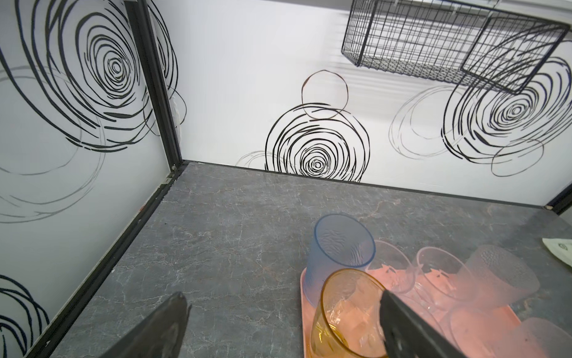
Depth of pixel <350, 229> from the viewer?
0.312 meters.
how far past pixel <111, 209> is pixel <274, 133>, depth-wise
0.180 meters.
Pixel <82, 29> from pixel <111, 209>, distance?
0.304 meters.
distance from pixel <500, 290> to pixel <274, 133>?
0.547 meters.
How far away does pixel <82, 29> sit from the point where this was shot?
0.340 meters.
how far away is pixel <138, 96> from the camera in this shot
0.476 meters.
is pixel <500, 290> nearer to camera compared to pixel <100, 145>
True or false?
True.
